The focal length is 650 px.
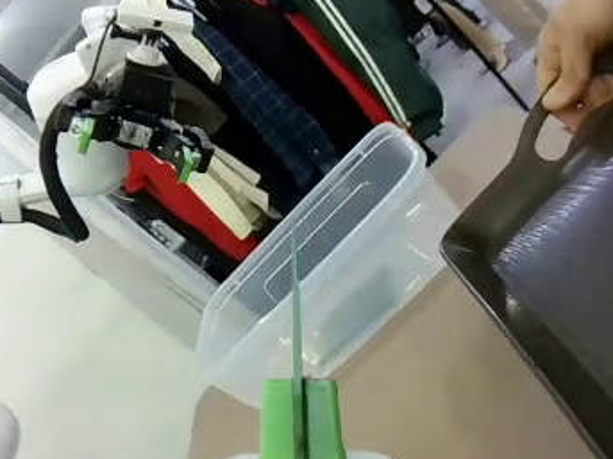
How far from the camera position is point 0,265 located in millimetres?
1784

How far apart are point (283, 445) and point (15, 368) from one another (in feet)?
6.502

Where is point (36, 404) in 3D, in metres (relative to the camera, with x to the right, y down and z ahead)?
(-0.854, 0.554, 1.874)

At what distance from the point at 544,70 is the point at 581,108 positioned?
0.041 metres

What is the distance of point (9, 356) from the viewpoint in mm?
1834

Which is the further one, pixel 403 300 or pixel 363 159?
pixel 363 159

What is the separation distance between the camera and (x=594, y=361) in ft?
1.032

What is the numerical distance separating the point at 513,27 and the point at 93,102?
2.779m

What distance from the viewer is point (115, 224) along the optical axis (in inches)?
86.65

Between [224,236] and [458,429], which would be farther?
[224,236]

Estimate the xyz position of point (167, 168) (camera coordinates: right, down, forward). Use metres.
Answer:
(-0.429, -0.188, 1.956)

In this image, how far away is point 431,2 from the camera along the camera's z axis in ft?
11.127

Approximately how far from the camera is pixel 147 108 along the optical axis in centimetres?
62.5

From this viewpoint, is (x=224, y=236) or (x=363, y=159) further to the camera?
(x=224, y=236)

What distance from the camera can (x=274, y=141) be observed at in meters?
1.776

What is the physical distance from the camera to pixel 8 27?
4.154 meters

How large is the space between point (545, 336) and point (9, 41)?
16.213 ft
